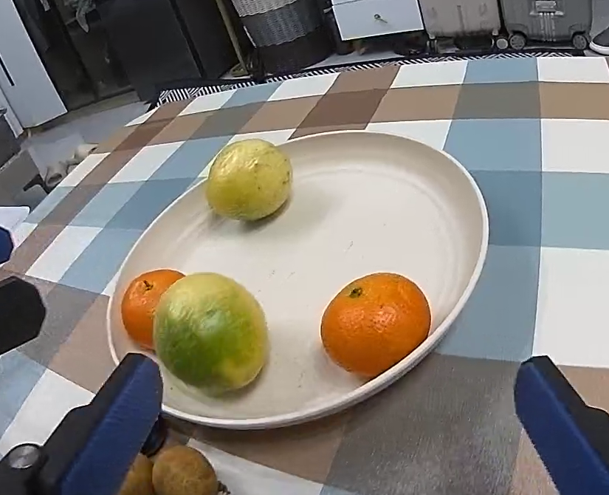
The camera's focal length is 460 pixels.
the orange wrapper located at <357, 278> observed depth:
not in frame
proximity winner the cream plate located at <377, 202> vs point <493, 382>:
point <493, 382>
